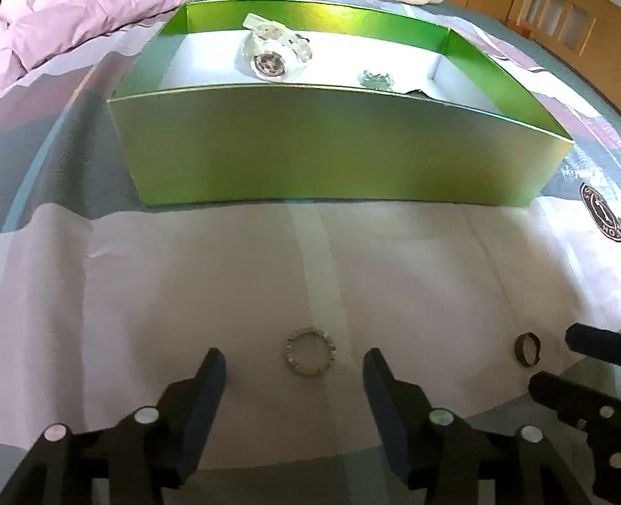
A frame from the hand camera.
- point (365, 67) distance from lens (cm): 29.8
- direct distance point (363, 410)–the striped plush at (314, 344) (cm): Not found
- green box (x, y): (334, 148)
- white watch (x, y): (274, 46)
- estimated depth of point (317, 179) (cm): 17.0
